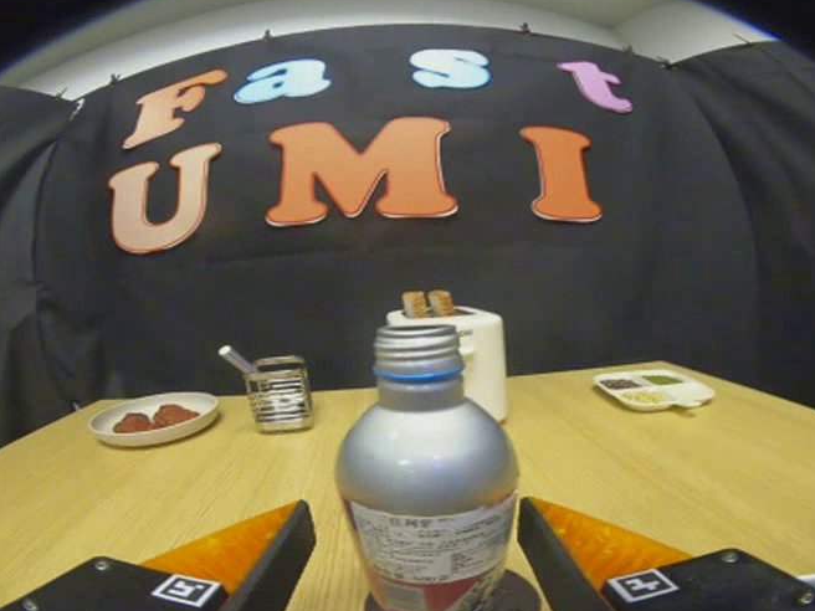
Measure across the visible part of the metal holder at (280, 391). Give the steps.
Actual size ≈ 8.1 cm
Opposite edges: (250, 400), (310, 389)
Apparent size = sqrt((310 - 250)^2 + (400 - 389)^2) = 61 px
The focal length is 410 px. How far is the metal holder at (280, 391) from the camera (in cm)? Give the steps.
Depth = focal length * actual size / apparent size = 410 * 8.1 / 61 = 54.4 cm
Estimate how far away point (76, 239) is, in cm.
71.9
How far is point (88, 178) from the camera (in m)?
0.683
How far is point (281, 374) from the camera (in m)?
0.509
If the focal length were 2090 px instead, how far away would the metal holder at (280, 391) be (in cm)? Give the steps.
Depth = focal length * actual size / apparent size = 2090 * 8.1 / 61 = 277.5 cm
